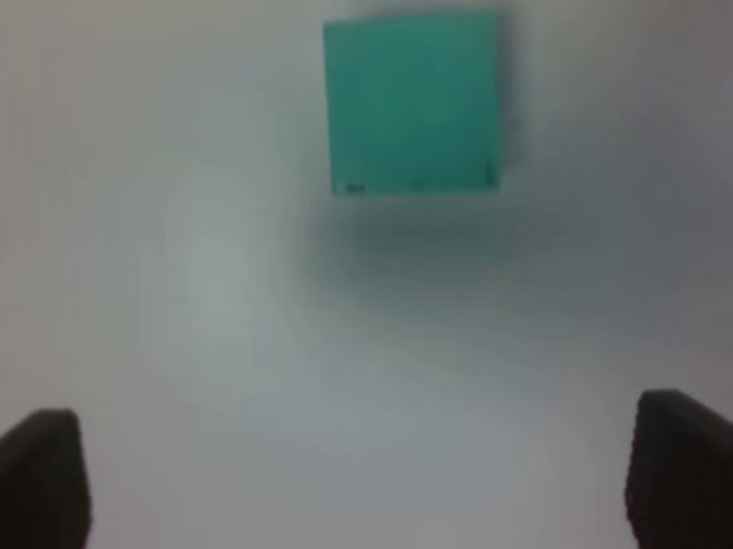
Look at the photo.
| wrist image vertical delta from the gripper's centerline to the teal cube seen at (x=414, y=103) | 3.5cm up. |
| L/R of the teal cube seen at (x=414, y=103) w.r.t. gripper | Right. |
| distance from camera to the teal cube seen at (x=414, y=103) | 18.4cm. |
